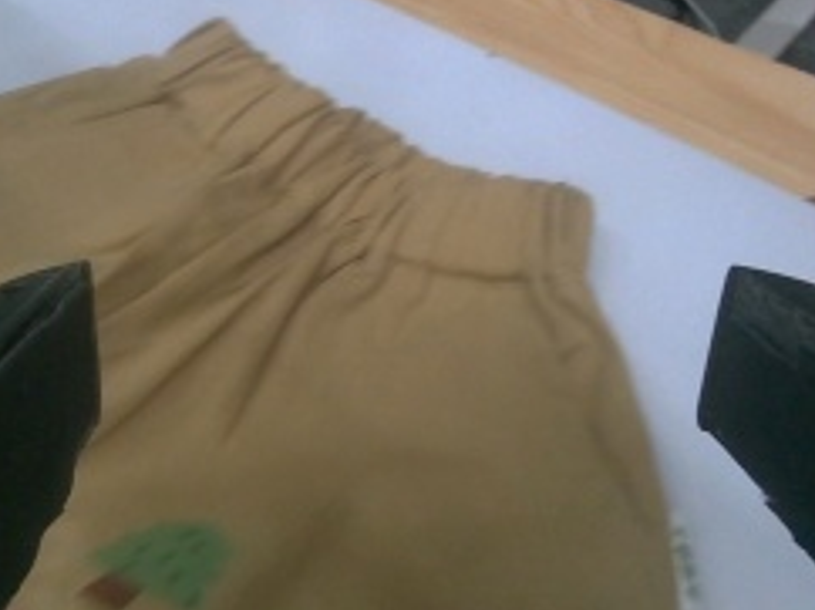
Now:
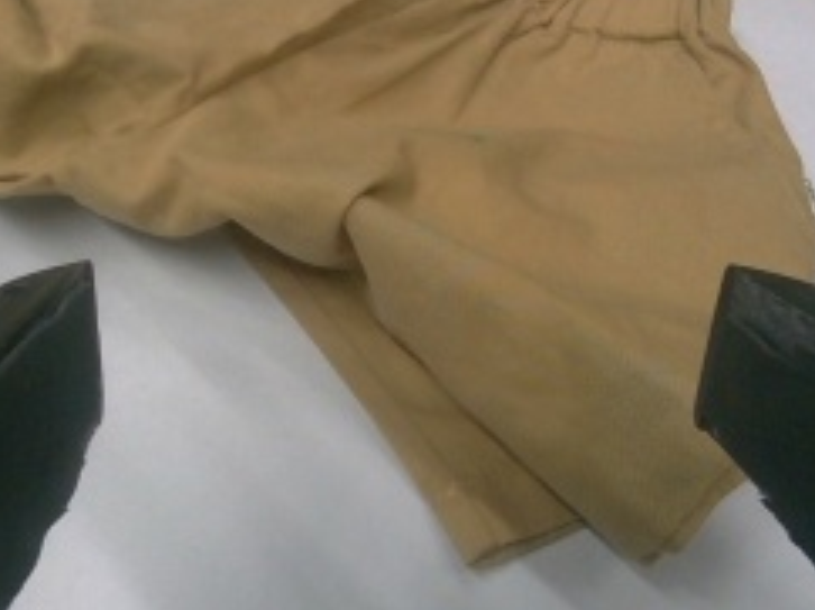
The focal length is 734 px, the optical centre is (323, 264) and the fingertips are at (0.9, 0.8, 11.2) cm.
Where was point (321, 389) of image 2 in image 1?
out of view
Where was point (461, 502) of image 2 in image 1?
out of view
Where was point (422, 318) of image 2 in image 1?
out of view
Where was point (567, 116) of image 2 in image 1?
[382, 406]
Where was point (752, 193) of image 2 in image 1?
[612, 555]
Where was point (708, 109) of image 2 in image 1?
[558, 401]
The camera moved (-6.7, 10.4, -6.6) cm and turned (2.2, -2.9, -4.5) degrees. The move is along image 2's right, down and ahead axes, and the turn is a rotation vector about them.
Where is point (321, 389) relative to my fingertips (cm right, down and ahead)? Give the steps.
Match in image 1: out of view, so can't triangulate
Depth by eye ≈ 20.6 cm
Right of the camera = (x - centre x) * depth / focal length = (321 - 323) * 20.6 / 734 = -0.1 cm
Down from the camera = (y - centre y) * depth / focal length = (389 - 264) * 20.6 / 734 = 3.5 cm
Offset = (right, down, depth) - fingertips = (-0.1, 3.5, 20.6) - (0.9, 0.8, 11.2) = (-1.0, 2.7, 9.4) cm
Between the fingers? no
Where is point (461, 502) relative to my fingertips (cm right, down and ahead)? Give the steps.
Match in image 1: out of view, so can't triangulate
Depth by eye ≈ 18.2 cm
Right of the camera = (x - centre x) * depth / focal length = (461 - 323) * 18.2 / 734 = 3.4 cm
Down from the camera = (y - centre y) * depth / focal length = (502 - 264) * 18.2 / 734 = 5.9 cm
Offset = (right, down, depth) - fingertips = (3.4, 5.9, 18.2) - (0.9, 0.8, 11.2) = (2.5, 5.1, 7.0) cm
Between the fingers? no
